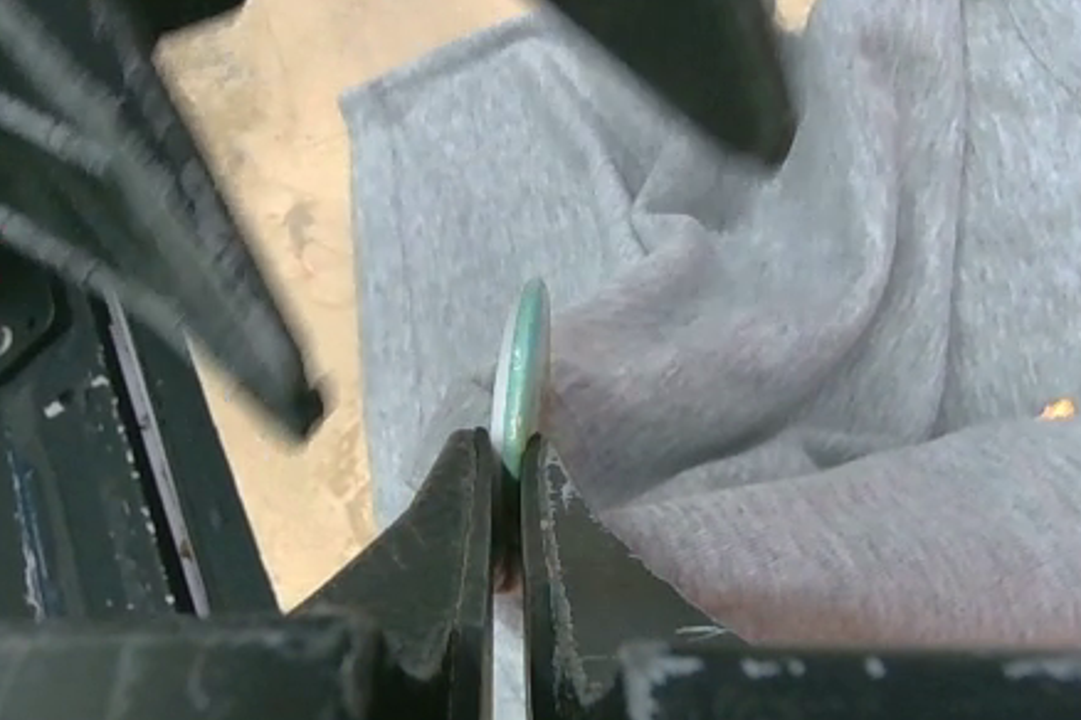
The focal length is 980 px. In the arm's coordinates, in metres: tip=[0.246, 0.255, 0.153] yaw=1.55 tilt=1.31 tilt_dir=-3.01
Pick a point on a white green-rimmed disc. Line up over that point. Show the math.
White green-rimmed disc: pixel (526, 346)
Where the gripper would land: (511, 454)
Gap right in the image ≈ 0.010 m
Gap up in the image ≈ 0.012 m
Image right, in the arm's axes = (cos(yaw), sin(yaw)) = (cos(1.55), sin(1.55)) = (0.021, 1.000)
Image up, in the arm's axes = (-sin(yaw), cos(yaw)) = (-1.000, 0.021)
Move = gap right × image right + gap up × image up = 0.010 × (0.021, 1.000) + 0.012 × (-1.000, 0.021) = (-0.012, 0.010) m
New position = tip + move = (0.246, 0.255) + (-0.012, 0.010) = (0.234, 0.265) m
Distance to move = √((-0.012)² + 0.010²) = 0.016 m
Already lined up (within 0.02 m)? 0.016 < 0.02, so yes
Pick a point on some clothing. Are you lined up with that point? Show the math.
Clothing: pixel (1020, 213)
Where the gripper would land: (511, 454)
Gap right in the image ≈ 0.080 m
Gap up in the image ≈ 0.087 m
Image right, in the arm's axes = (cos(yaw), sin(yaw)) = (cos(1.55), sin(1.55)) = (0.021, 1.000)
Image up, in the arm's axes = (-sin(yaw), cos(yaw)) = (-1.000, 0.021)
Move = gap right × image right + gap up × image up = 0.080 × (0.021, 1.000) + 0.087 × (-1.000, 0.021) = (-0.085, 0.082) m
New position = tip + move = (0.246, 0.255) + (-0.085, 0.082) = (0.161, 0.337) m
Distance to move = √((-0.085)² + 0.082²) = 0.118 m
Lined up (within 0.02 m)? 0.118 ≥ 0.02, so no
